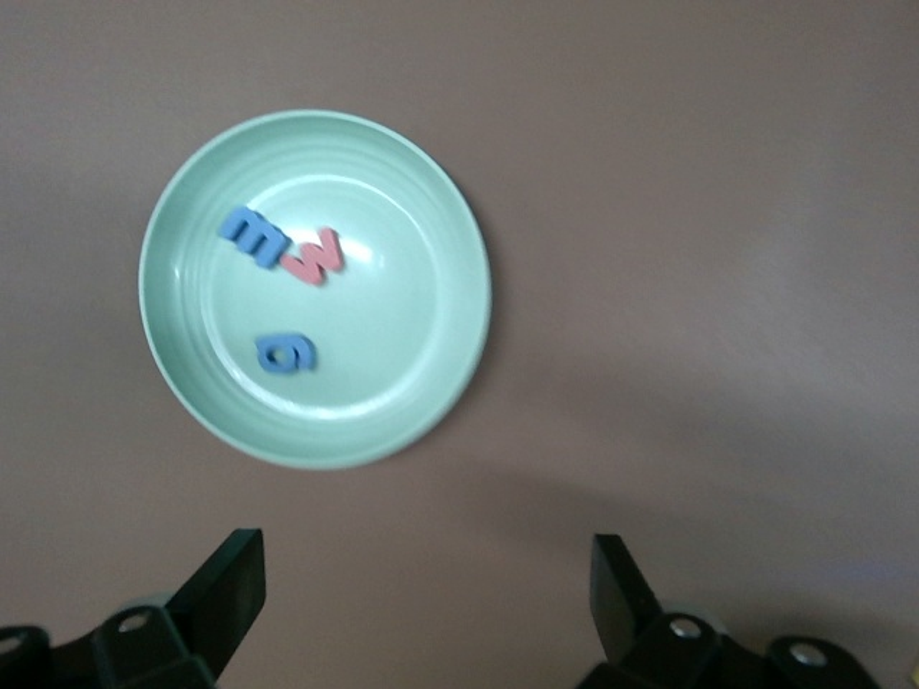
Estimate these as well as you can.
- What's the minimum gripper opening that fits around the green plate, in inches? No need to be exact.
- ~8 inches
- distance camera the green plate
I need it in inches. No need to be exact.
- ~12 inches
